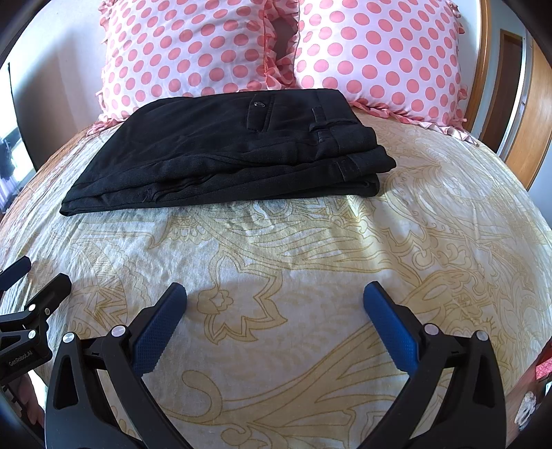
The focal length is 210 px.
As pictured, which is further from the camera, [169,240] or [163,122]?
[163,122]

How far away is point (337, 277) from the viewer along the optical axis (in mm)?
119

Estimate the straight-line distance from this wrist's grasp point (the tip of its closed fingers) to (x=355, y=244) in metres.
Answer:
0.06

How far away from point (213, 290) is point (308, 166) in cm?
10.4

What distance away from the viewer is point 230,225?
14.7cm

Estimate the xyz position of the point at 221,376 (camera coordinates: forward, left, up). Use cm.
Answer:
(8.2, 2.6, -7.4)

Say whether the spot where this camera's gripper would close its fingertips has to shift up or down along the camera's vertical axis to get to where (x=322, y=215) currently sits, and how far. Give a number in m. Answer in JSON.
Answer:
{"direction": "up", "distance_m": 0.043}

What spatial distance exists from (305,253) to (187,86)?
39.1 centimetres

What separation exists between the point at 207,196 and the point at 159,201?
0.04 metres

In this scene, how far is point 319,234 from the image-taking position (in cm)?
14.1

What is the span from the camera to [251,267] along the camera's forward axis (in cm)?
12.4

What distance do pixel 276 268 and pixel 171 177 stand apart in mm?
103

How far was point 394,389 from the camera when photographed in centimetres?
7.1

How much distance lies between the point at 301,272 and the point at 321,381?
0.06m

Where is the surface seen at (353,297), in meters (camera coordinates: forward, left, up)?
(0.110, -0.044, -0.041)

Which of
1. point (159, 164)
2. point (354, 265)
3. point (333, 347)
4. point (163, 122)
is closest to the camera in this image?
point (333, 347)

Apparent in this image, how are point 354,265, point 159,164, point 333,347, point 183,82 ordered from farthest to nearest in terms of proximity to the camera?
point 183,82 > point 159,164 > point 354,265 > point 333,347

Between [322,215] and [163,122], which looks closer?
[322,215]

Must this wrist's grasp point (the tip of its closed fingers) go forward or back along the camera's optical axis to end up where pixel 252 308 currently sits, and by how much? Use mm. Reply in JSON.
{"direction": "back", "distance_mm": 22}

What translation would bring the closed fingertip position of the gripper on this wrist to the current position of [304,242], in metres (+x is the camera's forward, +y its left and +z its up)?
(0.007, -0.017, 0.025)

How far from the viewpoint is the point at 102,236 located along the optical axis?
13.8cm

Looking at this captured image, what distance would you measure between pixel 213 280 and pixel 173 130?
7.66 inches

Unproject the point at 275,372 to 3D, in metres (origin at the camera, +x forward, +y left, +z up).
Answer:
(0.084, 0.000, -0.071)

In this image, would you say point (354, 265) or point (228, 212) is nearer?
point (354, 265)

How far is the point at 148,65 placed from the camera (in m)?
0.28

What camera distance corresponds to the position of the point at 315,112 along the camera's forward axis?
0.718ft

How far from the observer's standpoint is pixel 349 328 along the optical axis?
9.8 centimetres
